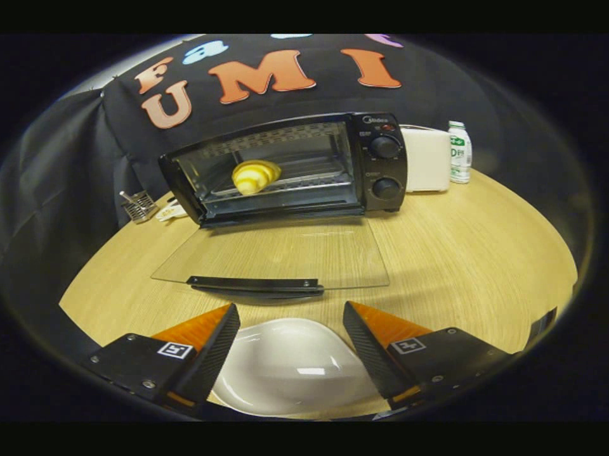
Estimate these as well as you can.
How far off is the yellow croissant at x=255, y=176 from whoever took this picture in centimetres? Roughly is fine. 30 cm
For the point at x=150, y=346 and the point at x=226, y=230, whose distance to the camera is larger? The point at x=226, y=230
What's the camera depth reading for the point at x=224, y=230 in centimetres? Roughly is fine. 33 cm
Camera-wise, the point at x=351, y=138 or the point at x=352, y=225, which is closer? The point at x=351, y=138
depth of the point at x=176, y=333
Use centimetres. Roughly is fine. 7 cm
